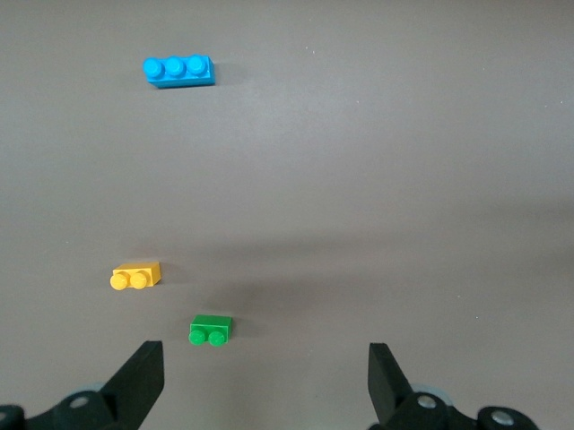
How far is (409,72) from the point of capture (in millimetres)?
550

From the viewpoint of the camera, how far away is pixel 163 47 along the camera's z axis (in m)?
0.540

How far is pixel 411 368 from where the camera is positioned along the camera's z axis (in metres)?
0.632

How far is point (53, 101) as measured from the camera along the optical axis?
1.805 feet

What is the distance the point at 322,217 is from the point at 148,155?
30.4cm

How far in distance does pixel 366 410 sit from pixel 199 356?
0.326 m

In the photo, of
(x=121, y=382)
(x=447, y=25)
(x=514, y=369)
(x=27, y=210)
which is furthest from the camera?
(x=514, y=369)

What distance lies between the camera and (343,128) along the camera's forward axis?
1.849ft

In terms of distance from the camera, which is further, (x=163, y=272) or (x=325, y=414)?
(x=325, y=414)

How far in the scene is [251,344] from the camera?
0.621 meters

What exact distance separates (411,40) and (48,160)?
2.018ft

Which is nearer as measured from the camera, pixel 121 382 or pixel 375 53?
pixel 121 382

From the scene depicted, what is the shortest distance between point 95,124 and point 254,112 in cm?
25.7

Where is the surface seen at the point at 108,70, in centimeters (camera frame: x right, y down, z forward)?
(-28.7, -23.5, 54.4)

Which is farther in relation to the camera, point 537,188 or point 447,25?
point 537,188

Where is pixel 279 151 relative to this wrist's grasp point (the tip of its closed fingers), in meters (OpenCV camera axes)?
(-0.007, -0.172, 0.404)

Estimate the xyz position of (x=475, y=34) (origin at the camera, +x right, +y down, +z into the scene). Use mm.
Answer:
(293, -291, 542)

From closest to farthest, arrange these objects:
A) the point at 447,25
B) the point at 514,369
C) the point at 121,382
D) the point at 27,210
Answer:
the point at 121,382 → the point at 447,25 → the point at 27,210 → the point at 514,369

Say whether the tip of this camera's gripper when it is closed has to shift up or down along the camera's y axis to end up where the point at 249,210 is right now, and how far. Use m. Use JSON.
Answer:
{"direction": "up", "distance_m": 0.076}

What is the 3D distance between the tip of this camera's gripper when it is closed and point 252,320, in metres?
0.468

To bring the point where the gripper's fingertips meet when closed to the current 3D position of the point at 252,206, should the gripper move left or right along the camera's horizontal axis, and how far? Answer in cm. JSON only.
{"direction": "left", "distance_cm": 5.2}

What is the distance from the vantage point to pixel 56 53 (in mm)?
538

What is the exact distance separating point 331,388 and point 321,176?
1.271ft

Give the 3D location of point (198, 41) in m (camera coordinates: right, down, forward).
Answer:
(-0.142, -0.277, 0.539)

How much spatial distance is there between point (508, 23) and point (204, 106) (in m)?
0.494

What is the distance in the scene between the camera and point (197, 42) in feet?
1.769

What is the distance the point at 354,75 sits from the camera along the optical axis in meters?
0.550
